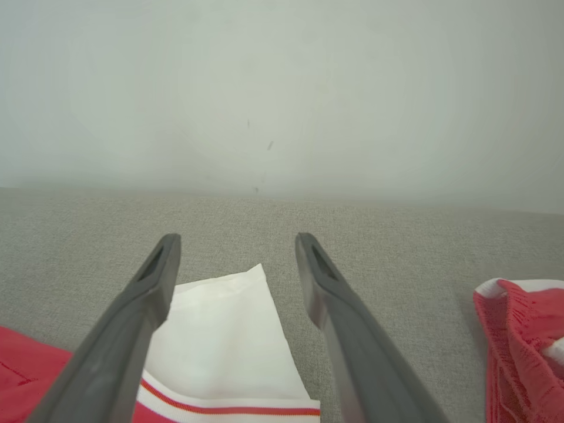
Looking at the surface at 17,338 and the surface at 98,271, the one further back is the surface at 98,271.
The distance separating the surface at 98,271 and the surface at 31,77 is roughly 38 cm.
The camera sees the surface at 246,114 at a depth of 41 cm.
The surface at 220,81 and the surface at 521,220 are 40 cm apart.
The depth of the surface at 366,252 is 28 cm.
